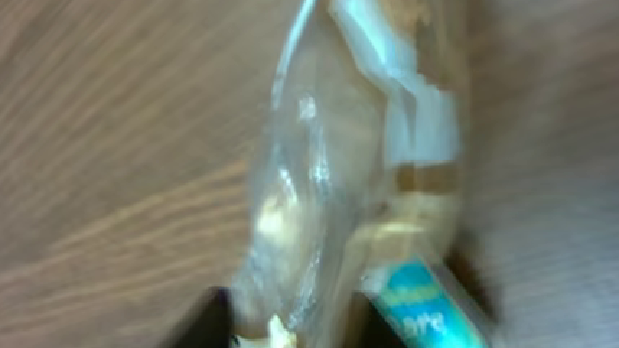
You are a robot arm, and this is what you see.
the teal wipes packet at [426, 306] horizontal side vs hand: right
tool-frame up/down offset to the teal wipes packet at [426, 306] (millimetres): 66 down
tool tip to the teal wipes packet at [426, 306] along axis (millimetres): 70
